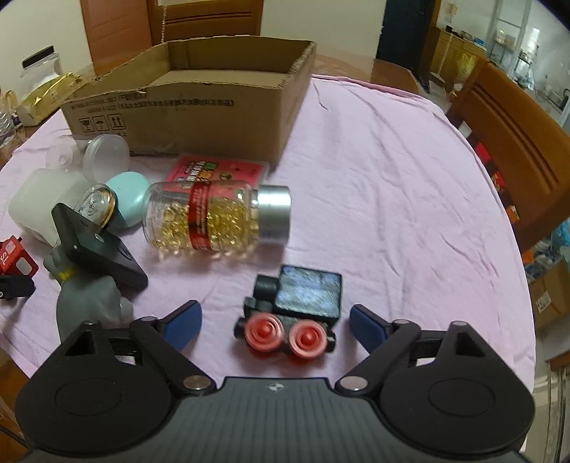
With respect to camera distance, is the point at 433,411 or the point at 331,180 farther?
the point at 331,180

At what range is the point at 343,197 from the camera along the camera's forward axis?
21.1cm

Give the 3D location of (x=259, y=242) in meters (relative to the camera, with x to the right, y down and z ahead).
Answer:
(-0.010, -0.002, 0.161)

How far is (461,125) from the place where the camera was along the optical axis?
1.393 ft

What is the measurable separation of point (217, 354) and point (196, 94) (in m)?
0.185

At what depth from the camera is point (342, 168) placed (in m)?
0.232

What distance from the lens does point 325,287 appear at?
5.02 inches

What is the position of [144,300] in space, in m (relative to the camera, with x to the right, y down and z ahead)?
(-0.086, 0.037, 0.155)

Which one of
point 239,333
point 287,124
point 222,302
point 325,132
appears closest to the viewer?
point 239,333

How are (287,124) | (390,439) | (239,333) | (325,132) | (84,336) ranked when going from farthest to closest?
(325,132) > (287,124) > (239,333) > (84,336) > (390,439)

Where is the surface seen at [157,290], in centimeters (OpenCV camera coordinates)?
(-7.8, 3.0, 16.1)

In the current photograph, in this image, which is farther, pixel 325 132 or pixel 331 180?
pixel 325 132

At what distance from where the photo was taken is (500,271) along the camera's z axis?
0.172 meters

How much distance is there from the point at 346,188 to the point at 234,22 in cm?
84.5

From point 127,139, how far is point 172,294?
172 millimetres

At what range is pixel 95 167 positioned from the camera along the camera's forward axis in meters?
0.181

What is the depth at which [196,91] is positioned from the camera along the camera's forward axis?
174 mm

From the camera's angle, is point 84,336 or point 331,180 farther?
point 331,180

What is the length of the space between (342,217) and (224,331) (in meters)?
0.120

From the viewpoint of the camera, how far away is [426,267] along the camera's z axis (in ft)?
0.570

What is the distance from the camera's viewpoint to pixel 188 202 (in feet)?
0.483

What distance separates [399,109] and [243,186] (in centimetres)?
30.1

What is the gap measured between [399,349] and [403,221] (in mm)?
152
